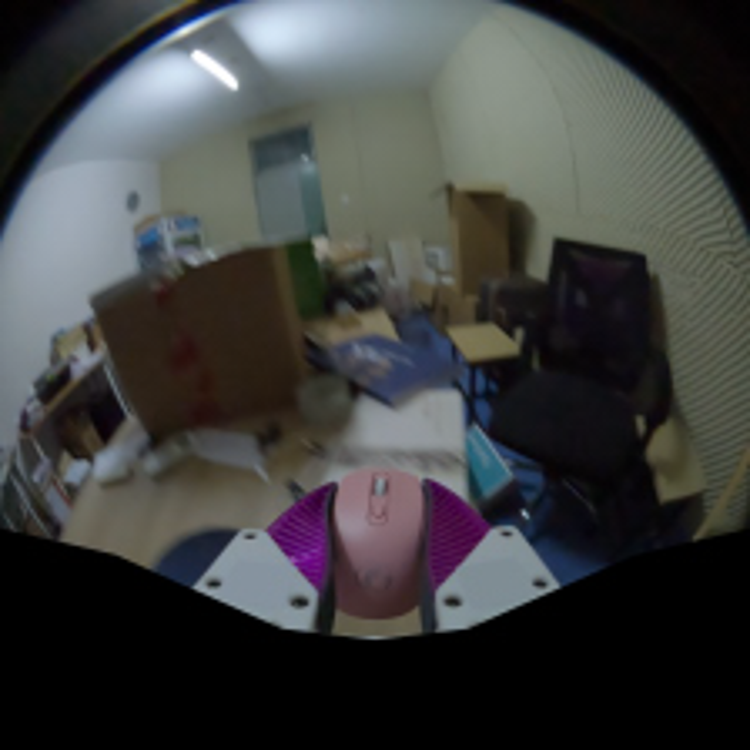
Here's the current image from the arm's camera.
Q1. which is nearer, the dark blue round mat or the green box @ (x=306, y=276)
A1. The dark blue round mat is closer.

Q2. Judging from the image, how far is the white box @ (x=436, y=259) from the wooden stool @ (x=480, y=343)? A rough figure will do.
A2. I get 2052 mm.

